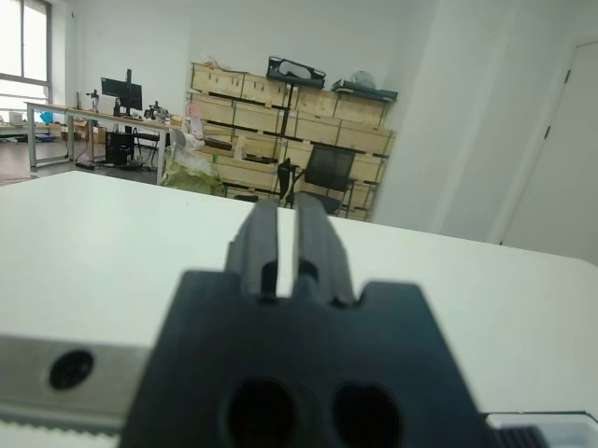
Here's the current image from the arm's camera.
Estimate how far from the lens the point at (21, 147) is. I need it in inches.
It's about 149.8 inches away.

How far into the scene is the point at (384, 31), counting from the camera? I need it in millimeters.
I'd estimate 2762 millimeters.

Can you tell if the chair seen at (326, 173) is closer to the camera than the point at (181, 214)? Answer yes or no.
No.

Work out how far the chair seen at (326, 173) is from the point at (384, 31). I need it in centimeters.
The distance is about 163.0 centimeters.

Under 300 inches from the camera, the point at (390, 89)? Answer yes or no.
Yes.

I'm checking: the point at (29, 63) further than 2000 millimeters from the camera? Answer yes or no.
Yes.

